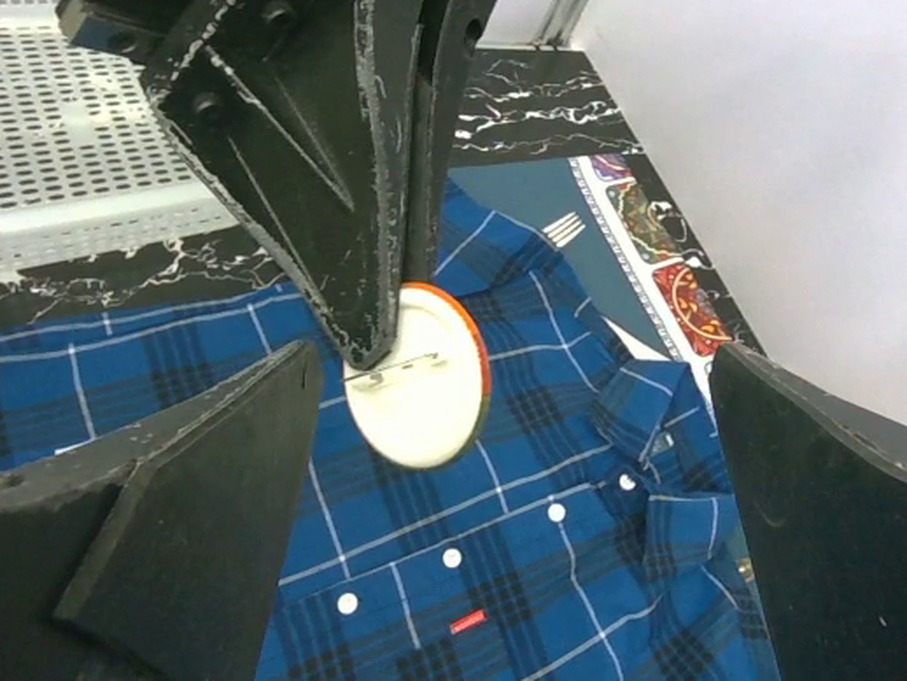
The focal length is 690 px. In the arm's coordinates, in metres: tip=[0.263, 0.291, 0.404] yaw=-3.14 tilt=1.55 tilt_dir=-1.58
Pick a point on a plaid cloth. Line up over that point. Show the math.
Plaid cloth: at (571, 536)
Going straight down, the gripper lands at: (287, 652)
Gap right in the image ≈ 0.187 m
Gap up in the image ≈ 0.085 m
Image right, in the arm's axes = (cos(yaw), sin(yaw)) = (cos(-3.14), sin(-3.14)) = (-1.000, -0.002)
Image up, in the arm's axes = (-sin(yaw), cos(yaw)) = (0.002, -1.000)
Move = gap right × image right + gap up × image up = 0.187 × (-1.000, -0.002) + 0.085 × (0.002, -1.000) = (-0.187, -0.085) m
Target = tip + move = (0.263, 0.291) + (-0.187, -0.085) = (0.076, 0.206) m
Length of the move = √((-0.187)² + (-0.085)²) = 0.205 m
Lined up already (within 0.02 m)? 0.205 ≥ 0.02, so no
